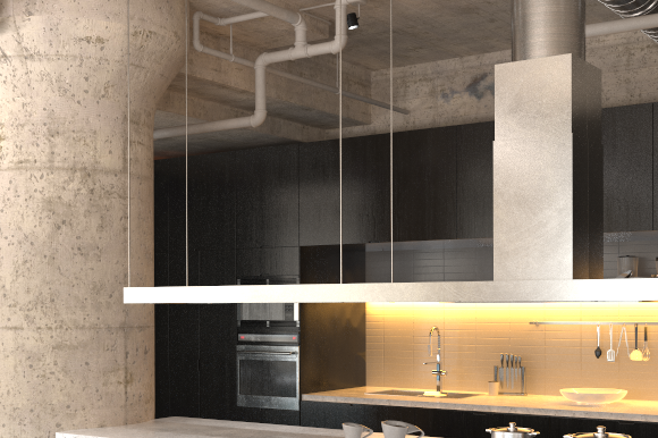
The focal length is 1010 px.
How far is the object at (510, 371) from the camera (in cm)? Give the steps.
Opposite edges: (509, 354), (509, 394)
Physical span ~ 32.7 cm
Apparent span = 394 - 354 = 40 px
Distance = focal length * physical span / apparent span = 1010 * 32.7 / 40 = 825.7 cm
